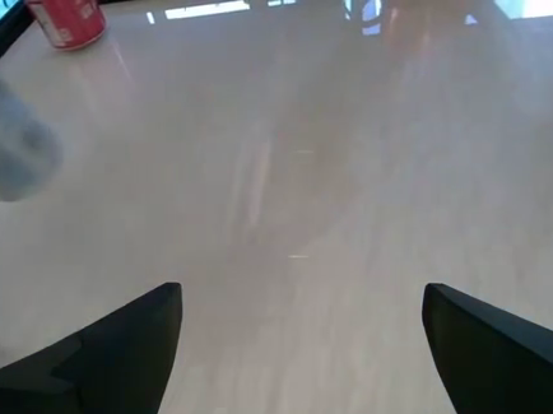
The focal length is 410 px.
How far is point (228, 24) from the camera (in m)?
0.424
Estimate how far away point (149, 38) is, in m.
0.440
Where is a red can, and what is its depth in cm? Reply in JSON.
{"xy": [70, 18], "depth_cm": 42.2}
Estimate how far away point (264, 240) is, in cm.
25.5
